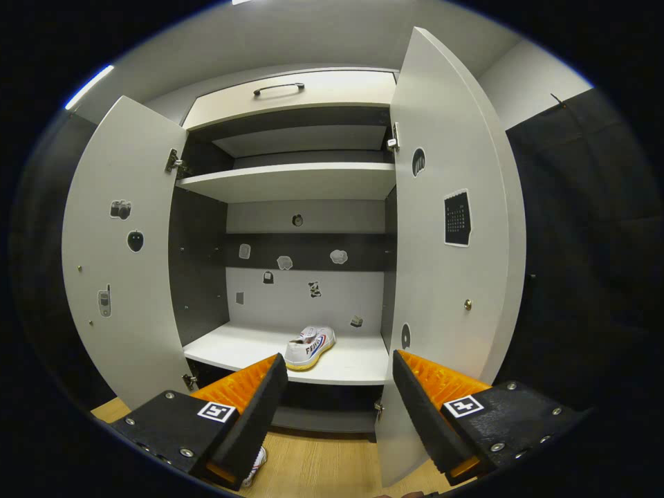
the matching shoe @ (x=310, y=346) / point (x=416, y=413) distance: 16.0 in
point (x=290, y=218)/the matching shoe @ (x=310, y=346) closer to camera: the matching shoe @ (x=310, y=346)
farther object (point (x=416, y=413) | point (x=266, y=354)): point (x=266, y=354)
point (x=265, y=94) depth value: 14.4 in
range offset point (x=319, y=310) behind point (x=426, y=141): 18.4 in
point (x=220, y=102) depth from viewpoint: 14.9 in
